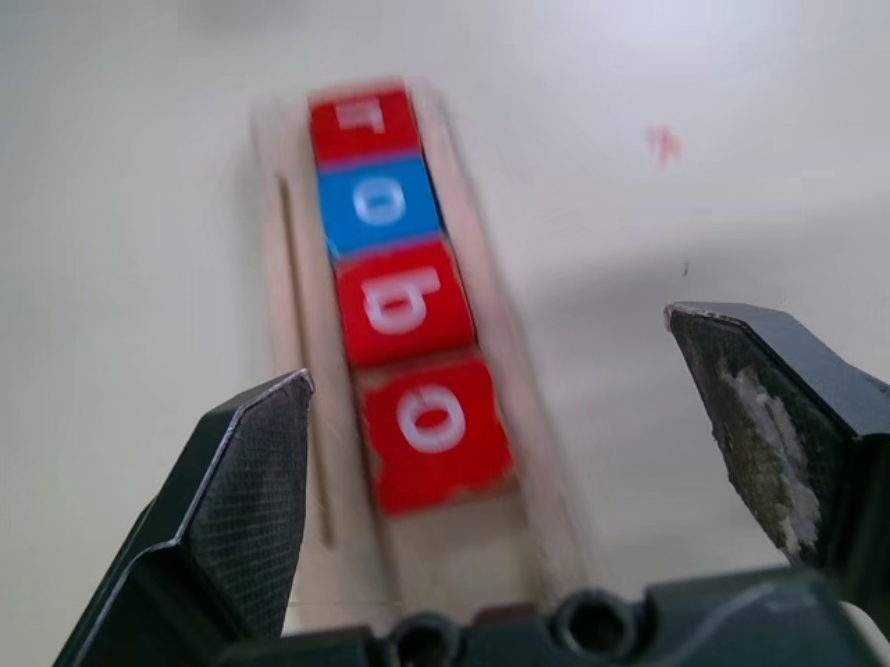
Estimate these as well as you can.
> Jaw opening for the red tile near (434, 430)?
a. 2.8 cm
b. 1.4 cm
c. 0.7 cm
a
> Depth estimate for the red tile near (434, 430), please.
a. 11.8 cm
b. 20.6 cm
a
